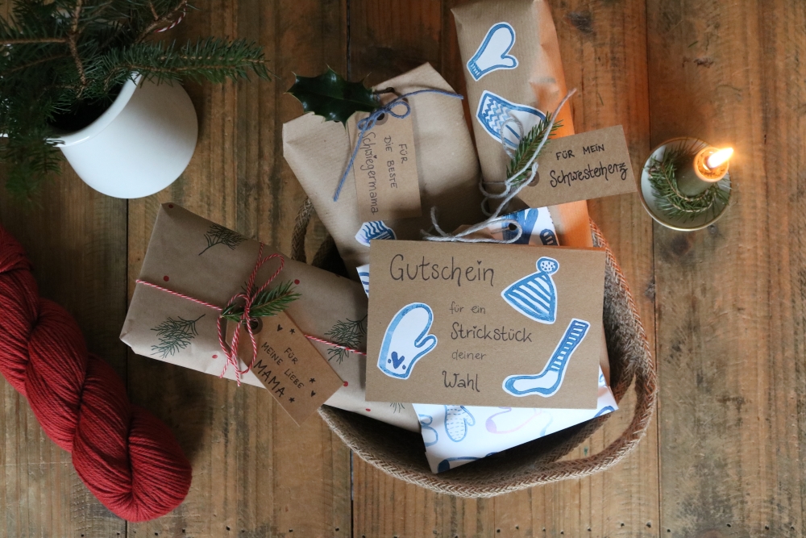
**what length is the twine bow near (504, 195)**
Best guess, 5.2 inches.

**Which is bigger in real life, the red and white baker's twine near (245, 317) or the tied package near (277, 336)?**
That's the tied package.

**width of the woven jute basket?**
I'd put it at 9.8 inches.

